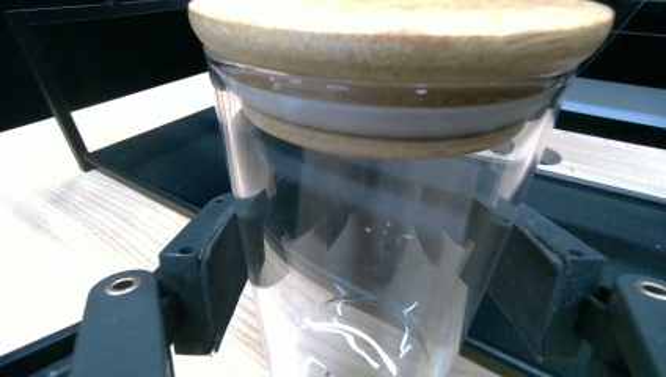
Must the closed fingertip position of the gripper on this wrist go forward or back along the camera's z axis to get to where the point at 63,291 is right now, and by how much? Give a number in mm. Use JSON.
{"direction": "forward", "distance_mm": 98}

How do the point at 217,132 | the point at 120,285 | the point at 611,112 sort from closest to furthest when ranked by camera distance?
the point at 120,285 → the point at 217,132 → the point at 611,112

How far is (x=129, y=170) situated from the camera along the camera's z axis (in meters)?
0.31

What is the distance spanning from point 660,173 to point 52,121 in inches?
27.32

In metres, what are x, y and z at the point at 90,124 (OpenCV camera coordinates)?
(-0.305, -0.080, 0.427)

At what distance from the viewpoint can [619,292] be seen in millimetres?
60

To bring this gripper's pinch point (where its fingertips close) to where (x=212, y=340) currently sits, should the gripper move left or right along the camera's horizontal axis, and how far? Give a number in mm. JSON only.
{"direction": "left", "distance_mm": 35}

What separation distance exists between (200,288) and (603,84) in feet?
6.62

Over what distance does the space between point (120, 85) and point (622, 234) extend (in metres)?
1.30

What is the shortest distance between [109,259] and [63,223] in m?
0.07

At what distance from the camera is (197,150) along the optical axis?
342 millimetres

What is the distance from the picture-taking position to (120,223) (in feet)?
0.87

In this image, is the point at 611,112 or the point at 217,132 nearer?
the point at 217,132

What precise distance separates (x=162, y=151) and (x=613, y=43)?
193.6 centimetres

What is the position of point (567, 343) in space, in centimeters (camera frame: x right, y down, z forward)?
(4.9, 3.3, 7.1)

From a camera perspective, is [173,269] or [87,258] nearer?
[173,269]

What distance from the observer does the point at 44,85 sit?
0.923 ft

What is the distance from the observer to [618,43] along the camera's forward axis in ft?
4.92

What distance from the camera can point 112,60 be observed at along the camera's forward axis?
42.10 inches

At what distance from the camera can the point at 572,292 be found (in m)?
0.07

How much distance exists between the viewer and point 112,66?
1073 millimetres

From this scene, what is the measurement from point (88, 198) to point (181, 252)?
11.32 inches

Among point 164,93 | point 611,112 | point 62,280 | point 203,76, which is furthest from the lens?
point 611,112

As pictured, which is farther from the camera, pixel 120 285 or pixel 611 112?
pixel 611 112

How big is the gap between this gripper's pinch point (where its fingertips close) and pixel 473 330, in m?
0.11

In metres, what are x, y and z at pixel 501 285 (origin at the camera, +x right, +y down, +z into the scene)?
(0.043, 0.025, 0.086)

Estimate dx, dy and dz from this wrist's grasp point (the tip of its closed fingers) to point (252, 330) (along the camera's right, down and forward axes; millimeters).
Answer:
(-53, 72, 76)
